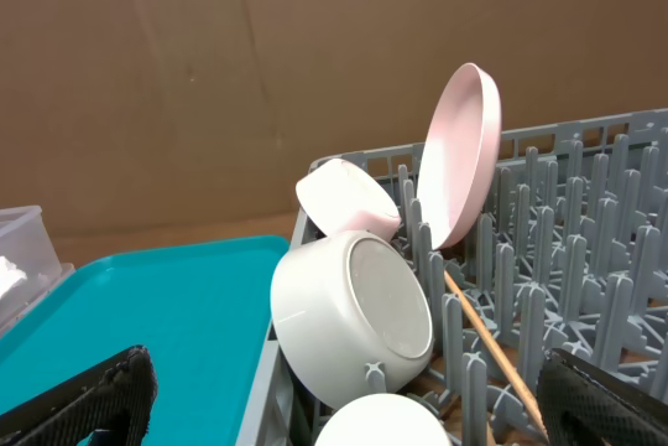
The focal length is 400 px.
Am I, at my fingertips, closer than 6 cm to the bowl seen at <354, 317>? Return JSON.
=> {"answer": false}
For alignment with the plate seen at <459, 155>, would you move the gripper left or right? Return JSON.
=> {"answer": "right"}
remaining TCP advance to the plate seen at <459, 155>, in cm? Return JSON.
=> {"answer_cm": 34.4}
